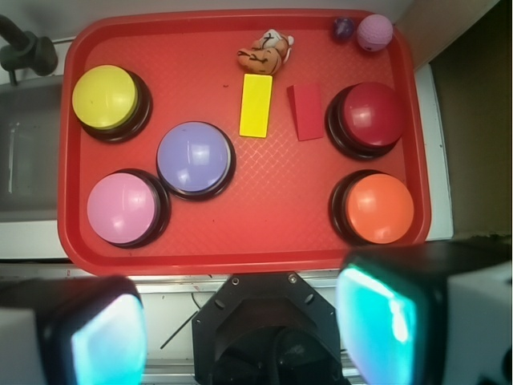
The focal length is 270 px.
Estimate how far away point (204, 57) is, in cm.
31.0
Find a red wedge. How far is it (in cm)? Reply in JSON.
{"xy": [304, 111], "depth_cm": 29.1}
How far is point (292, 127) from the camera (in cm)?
30.4
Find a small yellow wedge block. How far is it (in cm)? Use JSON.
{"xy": [256, 105], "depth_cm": 28.8}
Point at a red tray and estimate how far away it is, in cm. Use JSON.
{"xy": [264, 241], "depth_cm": 29.2}
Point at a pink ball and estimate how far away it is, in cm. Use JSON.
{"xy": [374, 33], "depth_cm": 28.0}
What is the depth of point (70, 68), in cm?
29.8
